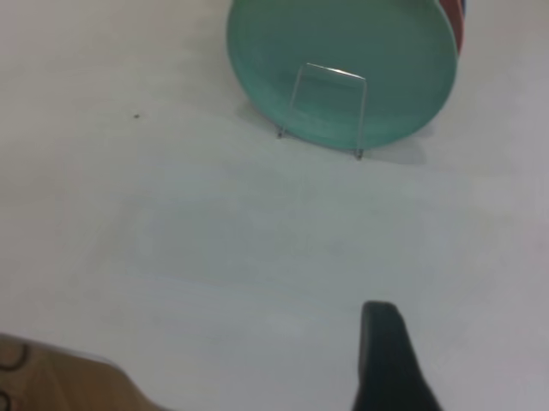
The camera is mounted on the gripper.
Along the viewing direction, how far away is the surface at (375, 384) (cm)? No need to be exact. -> About 9 centimetres from the camera.
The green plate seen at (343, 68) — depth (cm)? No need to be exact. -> About 50 centimetres from the camera.
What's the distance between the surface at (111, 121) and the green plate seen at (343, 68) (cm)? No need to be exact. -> Around 24 centimetres.
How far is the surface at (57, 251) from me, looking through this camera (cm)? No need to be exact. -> Around 47 centimetres.
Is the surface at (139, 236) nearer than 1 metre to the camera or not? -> Yes.
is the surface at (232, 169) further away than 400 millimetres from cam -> Yes.
